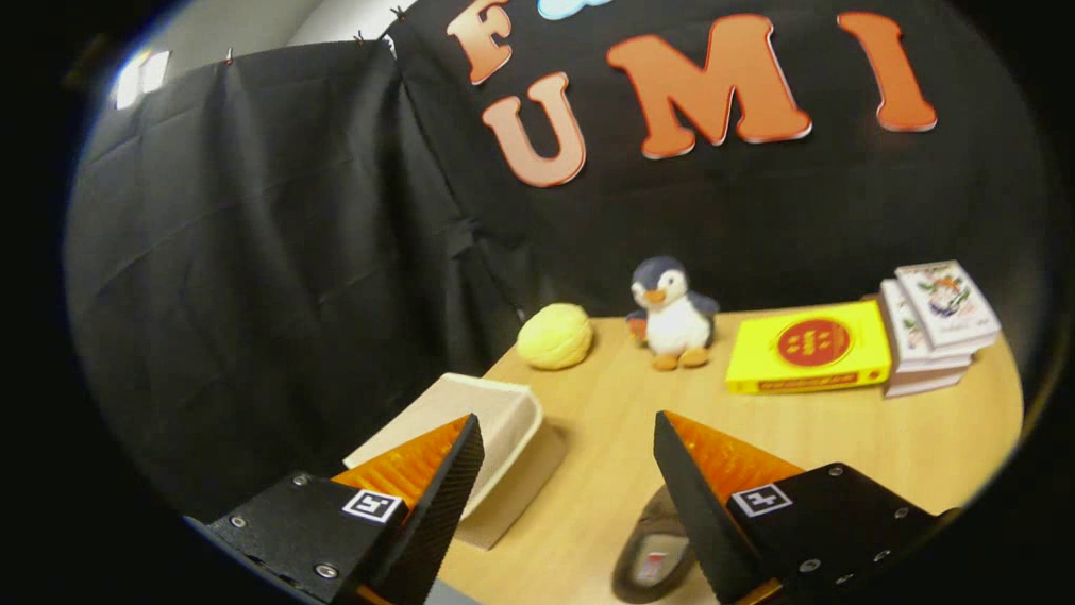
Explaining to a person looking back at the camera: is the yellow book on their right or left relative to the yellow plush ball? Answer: Left.
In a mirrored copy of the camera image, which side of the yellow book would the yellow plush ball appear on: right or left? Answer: Right.
